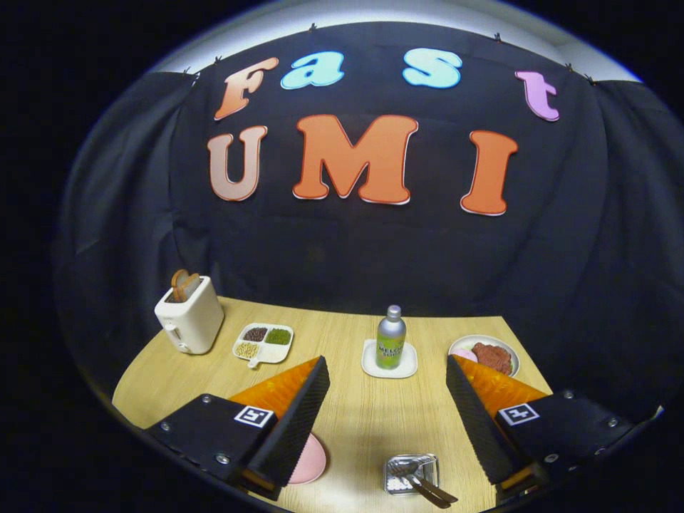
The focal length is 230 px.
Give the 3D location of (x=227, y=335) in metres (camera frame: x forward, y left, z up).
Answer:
(0.597, 0.352, -0.257)

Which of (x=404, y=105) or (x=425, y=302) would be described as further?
(x=425, y=302)

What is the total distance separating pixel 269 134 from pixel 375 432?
92.1 centimetres

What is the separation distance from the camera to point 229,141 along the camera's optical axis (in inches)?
26.04

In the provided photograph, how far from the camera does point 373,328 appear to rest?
64.2cm

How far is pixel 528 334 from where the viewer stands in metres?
0.67

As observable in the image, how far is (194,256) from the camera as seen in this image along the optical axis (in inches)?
35.29

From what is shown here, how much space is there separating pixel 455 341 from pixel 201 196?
3.450 ft

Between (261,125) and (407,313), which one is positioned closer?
(261,125)

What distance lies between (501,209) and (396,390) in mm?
634

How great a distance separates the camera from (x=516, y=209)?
54.9cm

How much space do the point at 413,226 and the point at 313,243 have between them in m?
0.32

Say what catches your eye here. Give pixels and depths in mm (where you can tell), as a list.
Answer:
- light wooden table [354,412]: 365 mm
- small silver wire cutlery holder [410,472]
- round pink plate [308,460]
- white square coaster [390,372]: 464 mm
- white toaster [189,315]
- white divided dish [262,344]: 552 mm

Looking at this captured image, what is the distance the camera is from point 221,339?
579 millimetres

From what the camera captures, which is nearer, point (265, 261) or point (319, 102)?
point (319, 102)

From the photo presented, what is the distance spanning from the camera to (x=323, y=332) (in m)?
0.63

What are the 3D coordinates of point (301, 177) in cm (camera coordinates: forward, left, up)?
(66.6, 13.0, 27.3)

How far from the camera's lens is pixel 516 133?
450 millimetres
